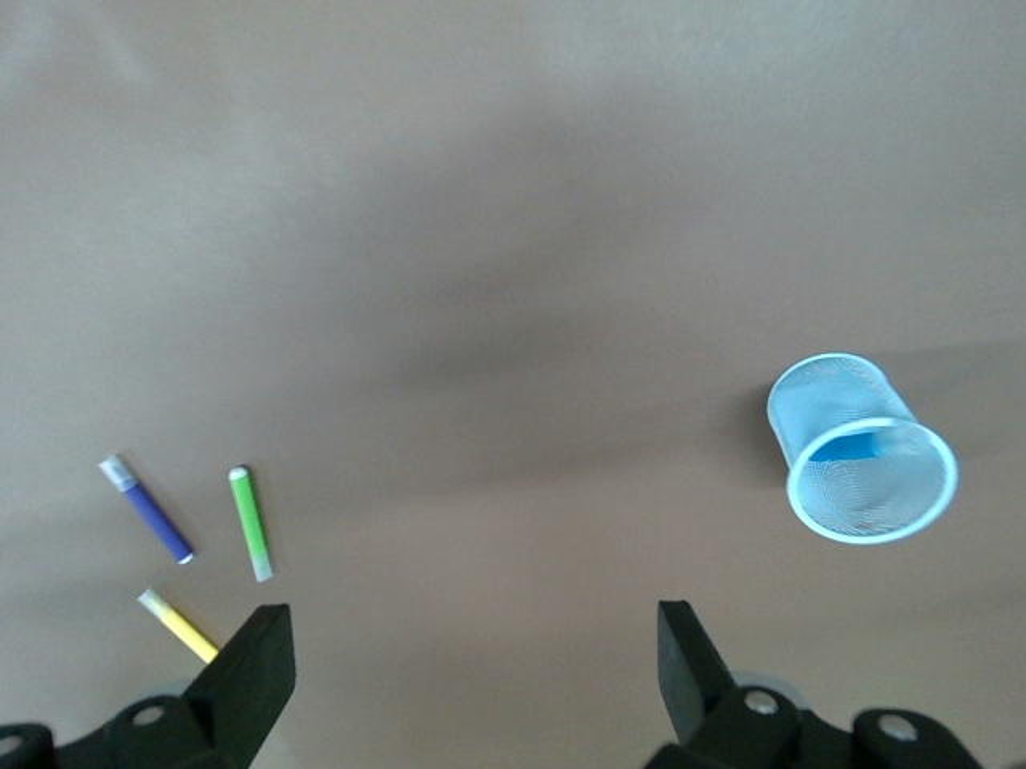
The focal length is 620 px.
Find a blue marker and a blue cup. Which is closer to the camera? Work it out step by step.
Blue marker: at (116, 471), depth ~ 60.9 cm
Blue cup: at (874, 476), depth ~ 41.7 cm
Compare the depths: 41.7 < 60.9
Closer: blue cup
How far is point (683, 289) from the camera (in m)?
0.43
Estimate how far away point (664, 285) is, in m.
0.43
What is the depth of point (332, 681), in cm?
70.1
